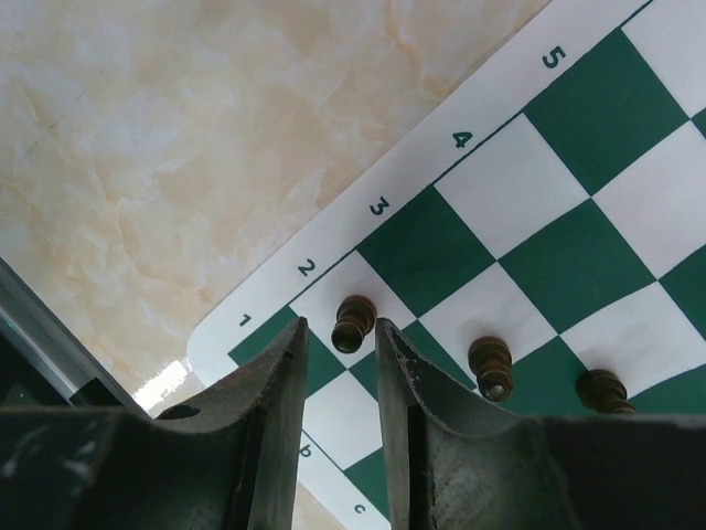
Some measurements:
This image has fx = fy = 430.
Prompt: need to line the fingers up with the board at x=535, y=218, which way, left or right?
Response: It's right for the board at x=535, y=218.

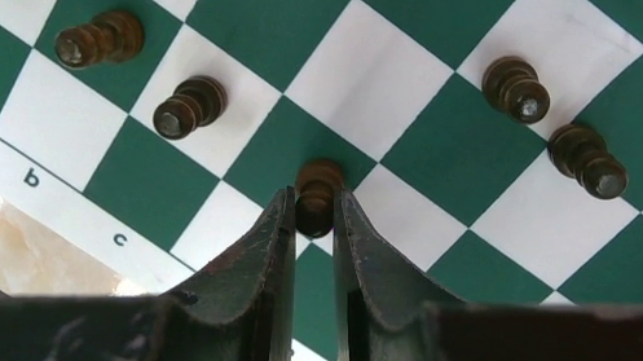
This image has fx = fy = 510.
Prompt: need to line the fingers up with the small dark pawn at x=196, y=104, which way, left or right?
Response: It's left for the small dark pawn at x=196, y=104.

